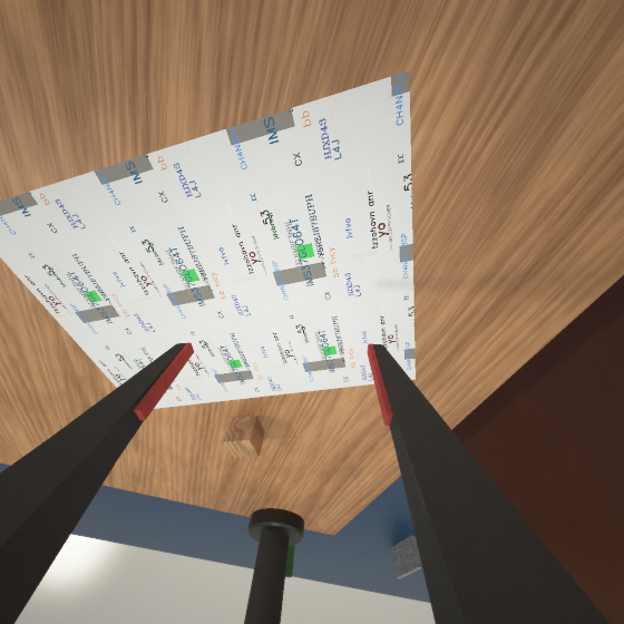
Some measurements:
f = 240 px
Shift needed to aim at the sheet of paper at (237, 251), excluding any forward motion, in centimetres? Just the number. Count right and up as positive. Answer: (-3.9, 2.4)
Shift needed to aim at the cube, excluding any forward motion, in centimetres? Just the number. Use signs: + is right and up. Answer: (-5.3, -15.5)
Shift needed to aim at the spot at (81, 20), excluding any forward motion, in centimetres? Just the number. Positive means right and up. Answer: (-9.7, 13.3)
Shift needed to aim at the spot at (571, 201), excluding any forward motion, in centimetres? Just the number. Use signs: + is right and up. Answer: (16.4, 5.7)
On which side, left or right, of the fingers is the spot at (337, 300)? Answer: right
Teleop check — nudging the hand 3 cm forward, would it still be short of the sheet of paper? Answer: yes
